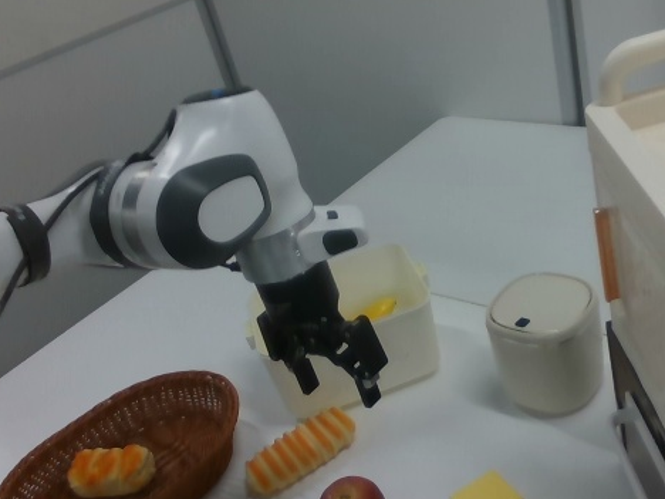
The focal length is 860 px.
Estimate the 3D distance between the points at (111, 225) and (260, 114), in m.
0.160
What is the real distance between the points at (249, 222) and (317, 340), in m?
0.174
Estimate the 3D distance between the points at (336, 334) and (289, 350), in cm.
7.6
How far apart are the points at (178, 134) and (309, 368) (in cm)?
31.8
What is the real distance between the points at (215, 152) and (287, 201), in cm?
8.9
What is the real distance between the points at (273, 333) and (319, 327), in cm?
8.3
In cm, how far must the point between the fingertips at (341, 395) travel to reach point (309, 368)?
5.0
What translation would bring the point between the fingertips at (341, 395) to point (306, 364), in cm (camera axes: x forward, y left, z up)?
1.6, 4.0, 3.2
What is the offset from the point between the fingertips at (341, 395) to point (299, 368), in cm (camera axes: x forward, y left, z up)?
0.8, 4.7, 2.8
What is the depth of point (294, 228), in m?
0.798
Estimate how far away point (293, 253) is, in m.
0.803
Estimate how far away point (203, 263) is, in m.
0.723
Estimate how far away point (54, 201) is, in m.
0.741
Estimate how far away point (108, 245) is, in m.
0.745
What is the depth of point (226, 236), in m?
0.719
